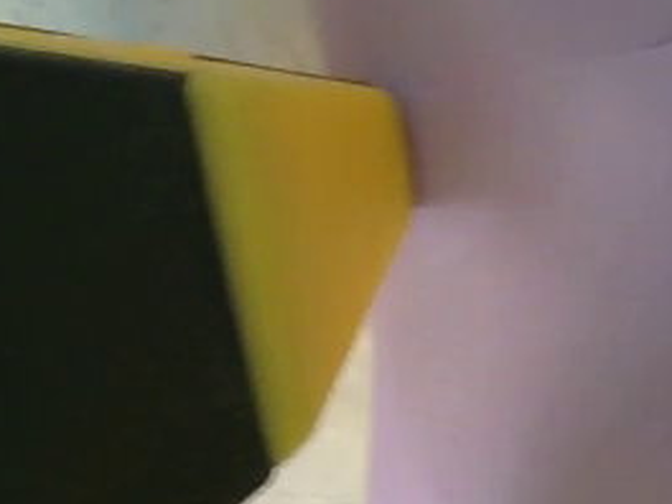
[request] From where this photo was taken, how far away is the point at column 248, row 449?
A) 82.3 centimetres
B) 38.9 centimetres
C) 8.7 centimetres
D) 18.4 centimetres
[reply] C) 8.7 centimetres
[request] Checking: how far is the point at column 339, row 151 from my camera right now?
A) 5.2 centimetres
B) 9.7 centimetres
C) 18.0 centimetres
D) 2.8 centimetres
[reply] B) 9.7 centimetres
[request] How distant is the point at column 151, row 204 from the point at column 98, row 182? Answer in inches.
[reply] 0.2 inches.
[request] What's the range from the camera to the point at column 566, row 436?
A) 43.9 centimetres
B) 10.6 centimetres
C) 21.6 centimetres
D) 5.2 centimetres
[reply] B) 10.6 centimetres
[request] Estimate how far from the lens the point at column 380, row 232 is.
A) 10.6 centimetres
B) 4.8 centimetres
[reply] A) 10.6 centimetres
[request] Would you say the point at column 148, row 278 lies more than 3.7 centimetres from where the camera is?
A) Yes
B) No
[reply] A) Yes
